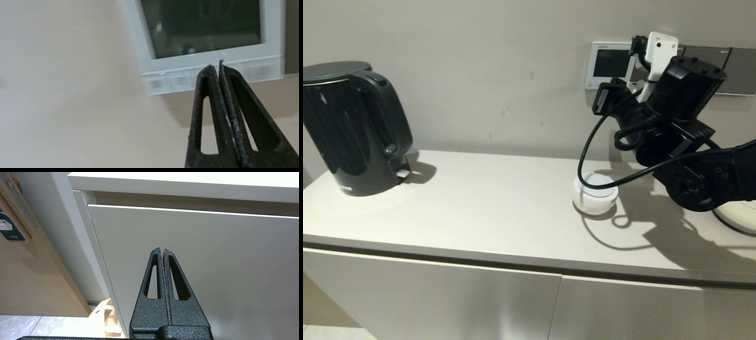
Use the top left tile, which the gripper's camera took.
If you measured from the camera, would the dark screen at <204, 3> or the buttons at <180, 81> be closer?
I'd say the dark screen.

How far off is the buttons at <180, 81> from point <275, 84>?
6.6 cm or so.

Pick the nearer of point <56, 119> and point <177, 94>.
Point <177, 94> sits closer.

Give the depth of point <275, 84> relative to the camera.
I'd estimate 16.4 cm.

Compute the depth of point <175, 84> in camera coordinates.
Roughly 15.6 cm.

What's the z-distance of point <152, 51> from the camera?
It's about 14.9 cm away.

Depth of point <134, 38> from the viewer?
About 14.7 cm.

So how far away from us is point <45, 150> in this picture?
Looks like 23.3 cm.

